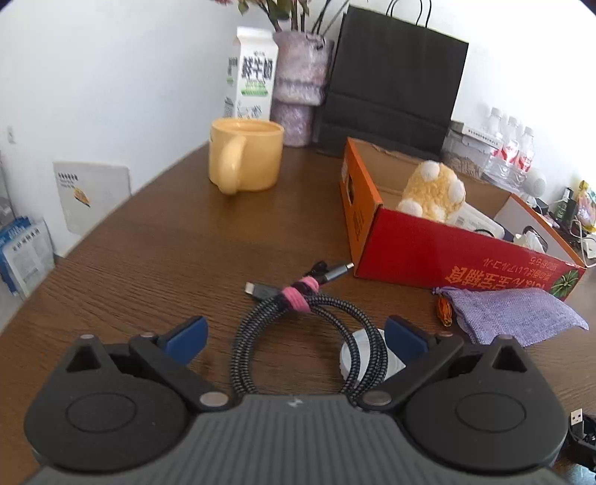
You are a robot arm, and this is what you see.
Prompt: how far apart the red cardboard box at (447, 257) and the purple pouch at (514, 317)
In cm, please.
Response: 8.4cm

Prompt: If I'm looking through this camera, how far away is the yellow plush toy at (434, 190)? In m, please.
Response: 0.237m

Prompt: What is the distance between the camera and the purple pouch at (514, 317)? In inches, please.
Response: 7.0in

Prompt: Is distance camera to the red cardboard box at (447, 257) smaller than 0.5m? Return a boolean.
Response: True

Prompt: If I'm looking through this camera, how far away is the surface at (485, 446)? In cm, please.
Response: 3.5cm

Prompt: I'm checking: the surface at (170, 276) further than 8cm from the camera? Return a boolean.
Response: True

